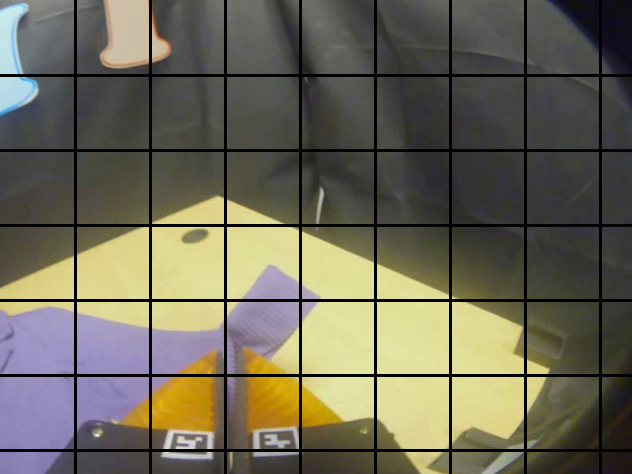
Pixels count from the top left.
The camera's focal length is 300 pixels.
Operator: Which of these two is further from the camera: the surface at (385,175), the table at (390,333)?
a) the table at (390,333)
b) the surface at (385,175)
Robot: b) the surface at (385,175)
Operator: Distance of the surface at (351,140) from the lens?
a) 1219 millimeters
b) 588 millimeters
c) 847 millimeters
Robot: b) 588 millimeters
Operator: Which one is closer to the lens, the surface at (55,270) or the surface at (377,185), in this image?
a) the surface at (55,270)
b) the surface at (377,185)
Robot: a) the surface at (55,270)
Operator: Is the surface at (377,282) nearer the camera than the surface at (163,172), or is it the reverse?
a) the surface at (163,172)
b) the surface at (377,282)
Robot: b) the surface at (377,282)
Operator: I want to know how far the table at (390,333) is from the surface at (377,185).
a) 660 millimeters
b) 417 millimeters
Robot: b) 417 millimeters
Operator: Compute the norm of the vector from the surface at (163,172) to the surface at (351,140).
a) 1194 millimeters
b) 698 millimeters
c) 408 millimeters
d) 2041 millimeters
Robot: c) 408 millimeters
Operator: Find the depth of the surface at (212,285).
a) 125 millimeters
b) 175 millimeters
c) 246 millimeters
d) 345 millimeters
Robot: d) 345 millimeters
